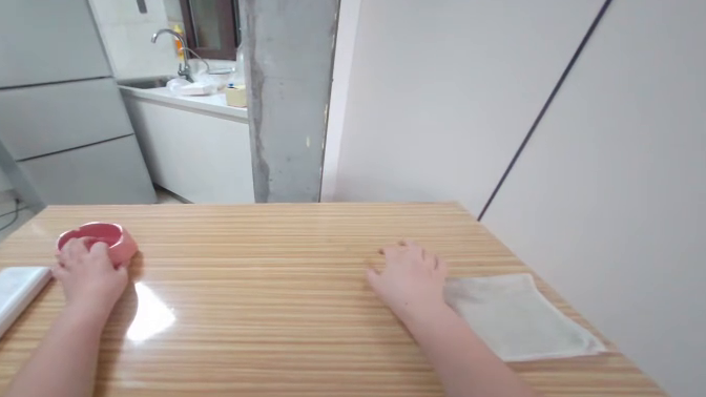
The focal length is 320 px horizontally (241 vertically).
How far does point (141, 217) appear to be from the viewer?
1.798 feet

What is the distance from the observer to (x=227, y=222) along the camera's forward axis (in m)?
0.561

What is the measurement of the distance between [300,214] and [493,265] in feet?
1.054

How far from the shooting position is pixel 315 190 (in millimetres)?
888

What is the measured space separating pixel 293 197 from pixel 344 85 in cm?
41.4

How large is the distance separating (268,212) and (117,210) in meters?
0.324

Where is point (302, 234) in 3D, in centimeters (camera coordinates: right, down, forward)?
(-8.9, 8.3, 56.1)

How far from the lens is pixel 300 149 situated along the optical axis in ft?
2.728

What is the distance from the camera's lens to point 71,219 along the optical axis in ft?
1.703

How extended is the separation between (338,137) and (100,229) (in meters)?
0.591

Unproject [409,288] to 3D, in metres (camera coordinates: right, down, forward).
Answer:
(0.059, 0.135, 0.393)

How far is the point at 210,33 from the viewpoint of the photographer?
1.757m

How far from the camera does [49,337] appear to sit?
10.41 inches

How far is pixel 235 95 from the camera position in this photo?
1022 millimetres

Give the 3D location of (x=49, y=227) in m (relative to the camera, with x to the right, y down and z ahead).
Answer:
(-0.560, 0.071, 0.479)

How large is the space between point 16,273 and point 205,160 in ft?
4.335

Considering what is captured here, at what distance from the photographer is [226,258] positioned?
485mm
